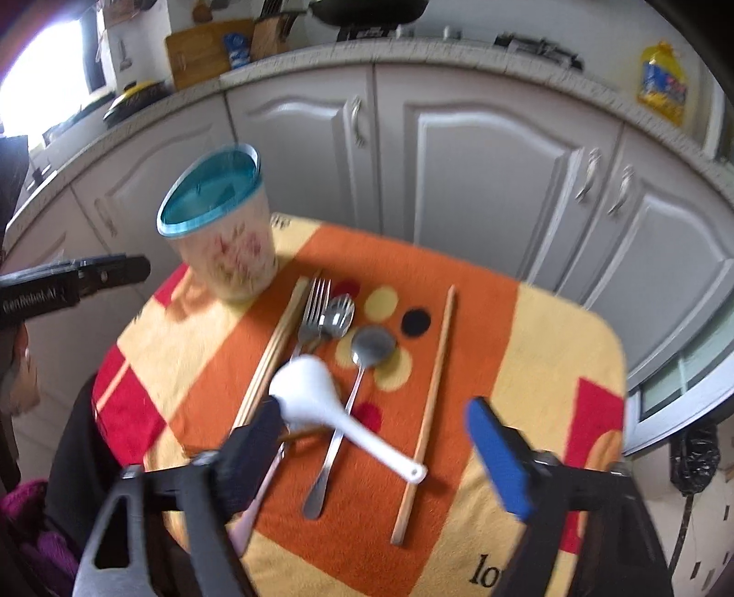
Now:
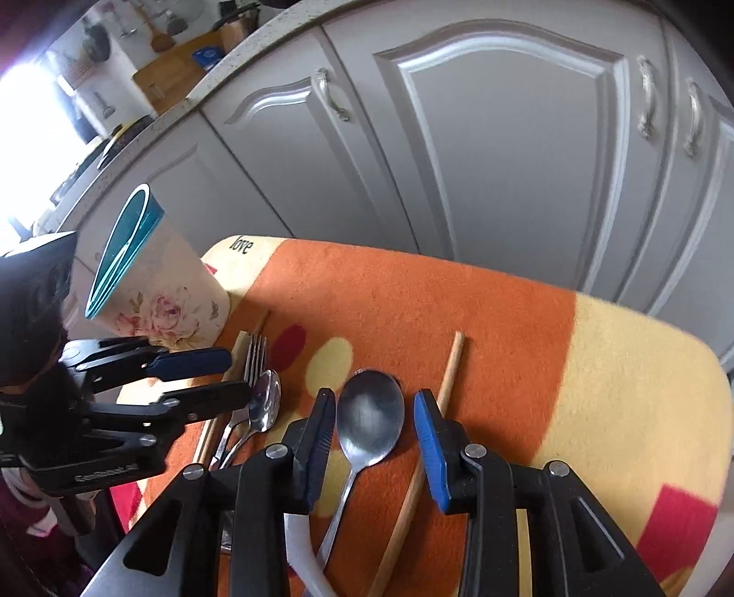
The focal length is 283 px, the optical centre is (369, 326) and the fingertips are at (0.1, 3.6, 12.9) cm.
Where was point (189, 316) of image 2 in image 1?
[262, 260]
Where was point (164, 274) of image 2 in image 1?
[260, 221]
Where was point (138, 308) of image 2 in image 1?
[235, 238]
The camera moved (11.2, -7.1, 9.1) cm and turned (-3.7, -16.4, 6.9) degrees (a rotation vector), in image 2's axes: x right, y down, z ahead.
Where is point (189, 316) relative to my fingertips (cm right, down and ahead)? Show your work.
Same point in image 1: (262, 260)
Lens distortion: too large to triangulate
Depth ≈ 20.4 cm
Right of the camera ≈ -15.2 cm
Down from the camera ≈ -0.8 cm
Offset = (right, down, depth) - fingertips = (-15.2, -0.8, 20.4) - (0.1, 3.6, 12.9) = (-15.3, -4.4, 7.5) cm
Would closing now pinch that exact spot? no
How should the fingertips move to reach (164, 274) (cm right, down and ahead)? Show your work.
Same point in image 1: (260, 221)
Lens distortion: too large to triangulate
Depth ≈ 17.3 cm
Right of the camera ≈ -15.8 cm
Down from the camera ≈ -4.0 cm
Offset = (right, down, depth) - fingertips = (-15.8, -4.0, 17.3) - (0.1, 3.6, 12.9) = (-15.9, -7.6, 4.4) cm
Would closing now pinch that exact spot? no
